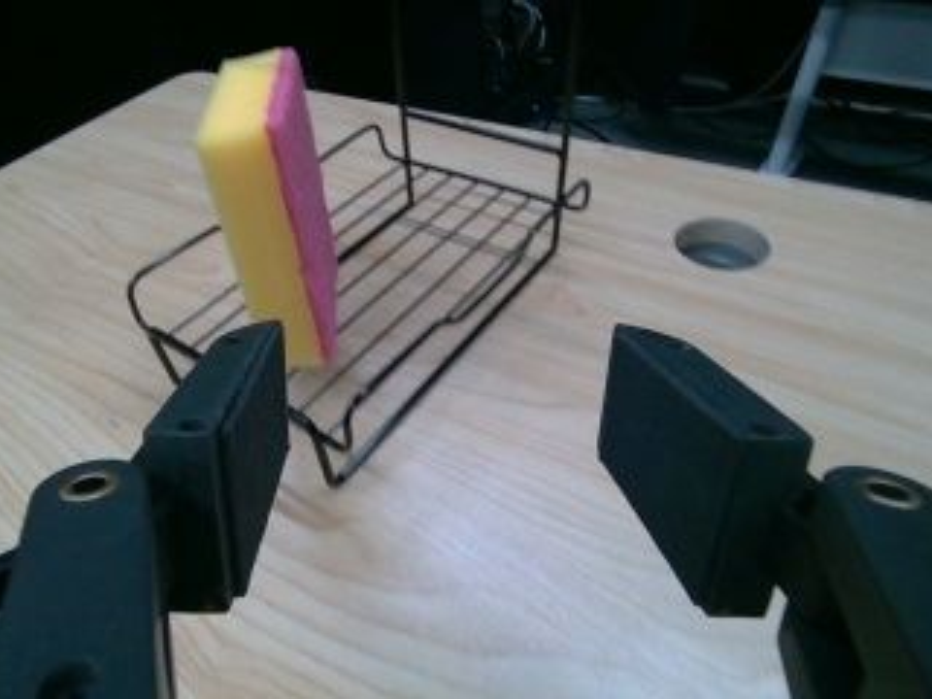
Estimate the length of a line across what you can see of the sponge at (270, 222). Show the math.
True size ~ 11.9 cm
Opposite edges: (239, 59), (298, 365)
Size in the image = sqrt((298 - 239)**2 + (365 - 59)**2) = 312 px
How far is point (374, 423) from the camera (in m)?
0.294
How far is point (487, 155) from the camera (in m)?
0.460
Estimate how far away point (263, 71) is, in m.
0.227
